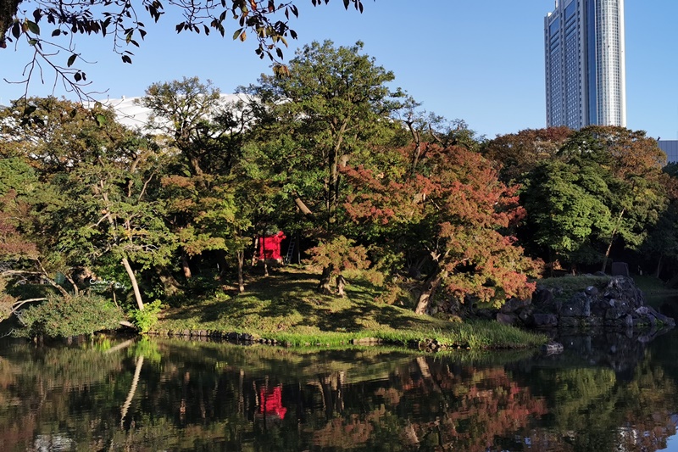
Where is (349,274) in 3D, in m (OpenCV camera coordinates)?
(0.52, 2.36, 31.16)

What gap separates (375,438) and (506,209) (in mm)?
31725

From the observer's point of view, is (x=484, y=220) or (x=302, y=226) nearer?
(x=484, y=220)

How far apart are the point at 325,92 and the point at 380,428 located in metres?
17.6

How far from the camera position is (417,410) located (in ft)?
41.3

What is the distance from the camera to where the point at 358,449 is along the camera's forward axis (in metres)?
10.1

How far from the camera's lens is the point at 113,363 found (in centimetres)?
1995

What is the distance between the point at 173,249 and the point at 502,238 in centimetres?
1445

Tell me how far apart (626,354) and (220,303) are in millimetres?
16865

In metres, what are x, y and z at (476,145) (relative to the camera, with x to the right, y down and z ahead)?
(8.16, -4.77, 37.88)

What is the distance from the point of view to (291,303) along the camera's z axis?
26.6 m

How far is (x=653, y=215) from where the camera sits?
43.9 metres

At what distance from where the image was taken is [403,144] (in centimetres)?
3316

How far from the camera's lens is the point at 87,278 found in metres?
34.7

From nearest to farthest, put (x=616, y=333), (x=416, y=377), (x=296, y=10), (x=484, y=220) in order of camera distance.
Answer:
(x=296, y=10)
(x=416, y=377)
(x=484, y=220)
(x=616, y=333)

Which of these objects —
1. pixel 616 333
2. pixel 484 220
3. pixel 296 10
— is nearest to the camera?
pixel 296 10

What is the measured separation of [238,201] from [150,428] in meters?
17.7

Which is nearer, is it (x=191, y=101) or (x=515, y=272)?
(x=515, y=272)

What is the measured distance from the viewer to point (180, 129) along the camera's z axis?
31297mm

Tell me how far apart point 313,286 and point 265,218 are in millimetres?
4864

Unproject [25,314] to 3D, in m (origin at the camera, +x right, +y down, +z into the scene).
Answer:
(-12.31, 3.46, 25.05)

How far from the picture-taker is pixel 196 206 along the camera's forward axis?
2861 cm

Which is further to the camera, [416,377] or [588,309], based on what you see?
[588,309]
